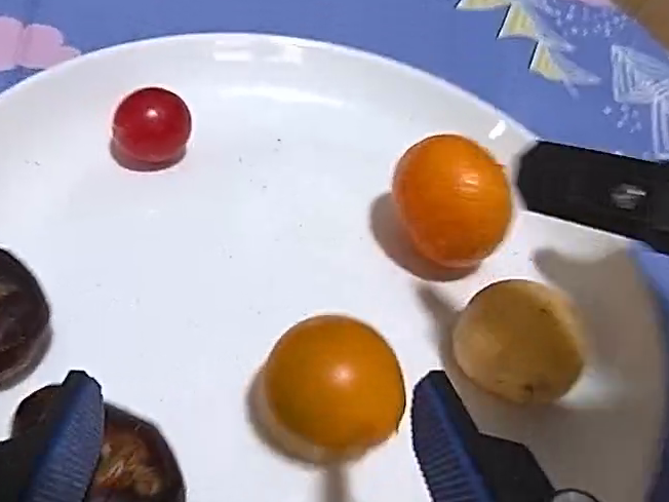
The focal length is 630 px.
Input: I need the width of the red cherry tomato near 153,118. I need it in inches. Answer in a sentence.
Output: The breadth of the red cherry tomato near 153,118 is about 1.2 inches.
Input: What distance separates the red cherry tomato near 153,118 from the small orange fruit near 449,188, in inches? Answer in a sentence.
Output: In the real scene, the red cherry tomato near 153,118 and the small orange fruit near 449,188 are separated by 4.4 inches, point to point.
Input: How far is the small orange fruit near 449,188 from where the picture was taken, in inches? Answer in a sentence.
Output: From the viewpoint of this photo, the small orange fruit near 449,188 is 7.8 inches away.
